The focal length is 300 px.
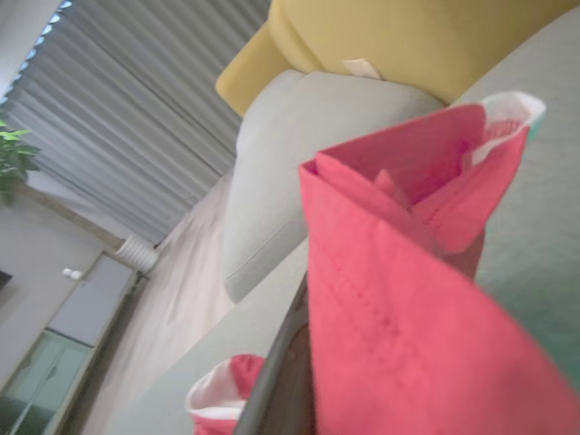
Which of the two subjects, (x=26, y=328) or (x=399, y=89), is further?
(x=26, y=328)

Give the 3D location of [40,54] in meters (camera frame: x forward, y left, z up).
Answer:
(3.198, 2.418, 1.588)

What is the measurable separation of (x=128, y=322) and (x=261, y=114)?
2.09 meters

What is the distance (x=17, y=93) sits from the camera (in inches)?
130.57

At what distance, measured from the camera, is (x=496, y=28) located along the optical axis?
1.246ft

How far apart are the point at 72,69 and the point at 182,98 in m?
1.05

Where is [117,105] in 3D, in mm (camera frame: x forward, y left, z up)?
(3447, 1811, 1179)

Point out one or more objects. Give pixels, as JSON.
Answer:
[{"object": "garment", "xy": [399, 301]}]

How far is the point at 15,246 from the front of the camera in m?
2.78

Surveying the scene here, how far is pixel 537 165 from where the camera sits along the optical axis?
0.18m

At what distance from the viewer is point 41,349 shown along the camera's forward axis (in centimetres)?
196.4

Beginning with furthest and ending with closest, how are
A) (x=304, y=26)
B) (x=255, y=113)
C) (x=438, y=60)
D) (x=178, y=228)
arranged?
(x=178, y=228), (x=255, y=113), (x=304, y=26), (x=438, y=60)

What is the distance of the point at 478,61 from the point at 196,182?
12.293ft

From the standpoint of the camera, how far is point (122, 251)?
10.486 feet

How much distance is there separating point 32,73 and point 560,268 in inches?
171.88

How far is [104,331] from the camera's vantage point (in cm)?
232.6

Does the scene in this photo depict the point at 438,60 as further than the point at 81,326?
No

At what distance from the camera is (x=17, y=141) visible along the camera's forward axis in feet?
9.67
